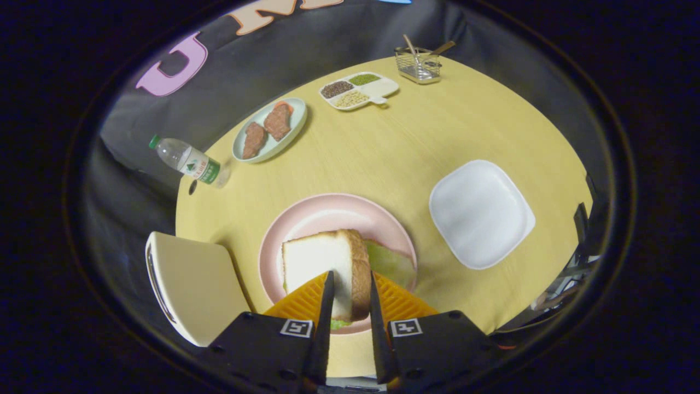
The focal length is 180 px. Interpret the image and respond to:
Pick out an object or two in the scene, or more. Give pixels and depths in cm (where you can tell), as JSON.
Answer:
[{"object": "wire basket", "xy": [418, 64]}, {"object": "white square tray", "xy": [480, 213], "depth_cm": 19.1}, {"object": "pink plate", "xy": [322, 216], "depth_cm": 23.7}, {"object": "cream toaster", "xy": [188, 284]}, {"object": "water bottle", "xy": [188, 160]}]

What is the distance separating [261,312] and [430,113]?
1.674 feet

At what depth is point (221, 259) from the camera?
0.236 m

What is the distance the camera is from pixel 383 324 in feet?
0.234

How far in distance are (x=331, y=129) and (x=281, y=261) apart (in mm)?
277

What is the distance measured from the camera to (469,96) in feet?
0.886

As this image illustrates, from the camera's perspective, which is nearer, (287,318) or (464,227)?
(287,318)

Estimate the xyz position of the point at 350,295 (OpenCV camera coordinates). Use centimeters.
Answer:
(-0.4, 7.7, 11.6)

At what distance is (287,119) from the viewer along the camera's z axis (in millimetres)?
340

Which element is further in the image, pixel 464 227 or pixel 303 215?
pixel 303 215

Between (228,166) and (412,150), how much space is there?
43.2cm

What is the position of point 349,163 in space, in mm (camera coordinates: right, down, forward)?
(-9, -73, 276)

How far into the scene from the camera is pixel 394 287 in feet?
0.377

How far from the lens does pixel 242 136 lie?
0.367 metres

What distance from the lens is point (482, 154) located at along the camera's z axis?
0.221 metres

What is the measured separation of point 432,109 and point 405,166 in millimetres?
168

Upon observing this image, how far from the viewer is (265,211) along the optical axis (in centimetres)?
28.4

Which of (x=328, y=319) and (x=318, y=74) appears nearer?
(x=328, y=319)
